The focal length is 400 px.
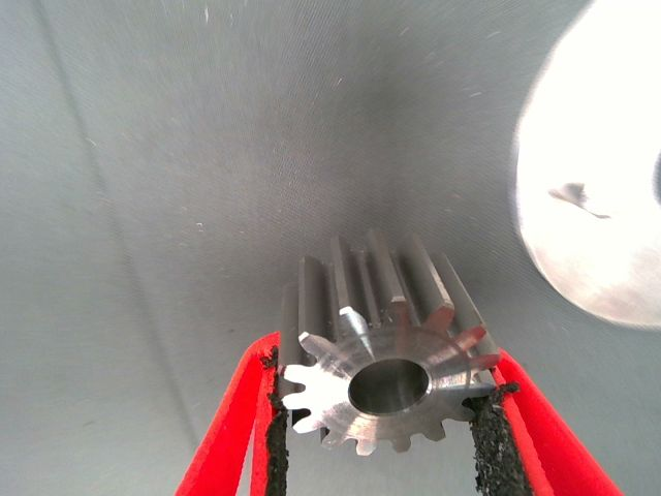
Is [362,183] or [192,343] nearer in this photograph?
[362,183]

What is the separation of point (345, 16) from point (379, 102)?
0.026 metres

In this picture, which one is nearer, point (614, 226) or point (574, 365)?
point (614, 226)

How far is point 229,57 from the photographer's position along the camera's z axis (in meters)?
0.118

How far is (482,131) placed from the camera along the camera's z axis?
0.422 ft

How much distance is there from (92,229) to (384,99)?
0.355 feet

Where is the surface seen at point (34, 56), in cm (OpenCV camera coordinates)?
(-8.9, -5.7, 11.6)

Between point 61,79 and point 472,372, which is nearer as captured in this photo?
point 472,372

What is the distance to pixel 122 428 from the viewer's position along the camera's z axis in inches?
6.98

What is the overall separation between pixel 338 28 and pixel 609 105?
3.43 inches

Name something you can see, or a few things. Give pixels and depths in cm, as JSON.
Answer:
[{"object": "silver planetary gear", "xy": [382, 331], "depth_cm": 6.9}]

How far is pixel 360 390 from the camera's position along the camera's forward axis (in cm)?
7.8

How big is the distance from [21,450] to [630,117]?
0.277 metres

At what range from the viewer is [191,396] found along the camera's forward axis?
17.0 centimetres

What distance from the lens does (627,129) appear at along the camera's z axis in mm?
127

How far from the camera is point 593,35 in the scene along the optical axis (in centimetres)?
11.6

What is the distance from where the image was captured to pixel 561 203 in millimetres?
135

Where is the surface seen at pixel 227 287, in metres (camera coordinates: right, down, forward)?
(-0.041, 0.013, 0.149)
